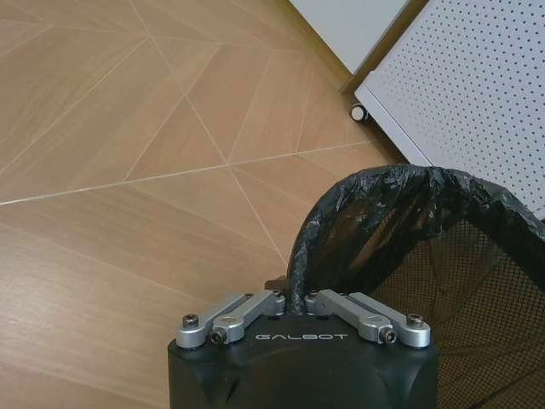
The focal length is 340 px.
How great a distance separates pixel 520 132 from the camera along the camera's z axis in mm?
723

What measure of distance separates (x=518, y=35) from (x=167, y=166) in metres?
0.765

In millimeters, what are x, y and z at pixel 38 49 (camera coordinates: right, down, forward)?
(-438, -297, 622)

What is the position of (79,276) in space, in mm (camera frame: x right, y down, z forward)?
(-256, 90, 440)

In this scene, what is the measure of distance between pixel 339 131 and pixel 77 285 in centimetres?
75.7

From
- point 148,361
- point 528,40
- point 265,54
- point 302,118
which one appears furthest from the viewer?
point 265,54

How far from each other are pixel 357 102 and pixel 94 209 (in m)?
0.876

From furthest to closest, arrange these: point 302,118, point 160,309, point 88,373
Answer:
1. point 302,118
2. point 160,309
3. point 88,373

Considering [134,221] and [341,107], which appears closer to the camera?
[134,221]

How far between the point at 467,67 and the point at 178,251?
76.4 cm

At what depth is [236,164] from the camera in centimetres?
69.2

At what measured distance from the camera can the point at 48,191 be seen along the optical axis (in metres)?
0.484

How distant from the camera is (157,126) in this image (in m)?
0.649

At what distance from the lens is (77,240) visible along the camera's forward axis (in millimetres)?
464

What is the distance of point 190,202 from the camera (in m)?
0.586

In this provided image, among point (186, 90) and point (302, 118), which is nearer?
point (186, 90)

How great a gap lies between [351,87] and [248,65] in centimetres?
34.6

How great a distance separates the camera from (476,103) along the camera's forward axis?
77.5 cm

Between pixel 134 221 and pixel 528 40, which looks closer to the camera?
pixel 134 221

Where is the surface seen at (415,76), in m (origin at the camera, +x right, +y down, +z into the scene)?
(0.370, -0.345, 0.866)

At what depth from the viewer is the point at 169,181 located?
59.2cm

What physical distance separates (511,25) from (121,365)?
3.098 ft

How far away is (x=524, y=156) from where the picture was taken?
72.6 cm
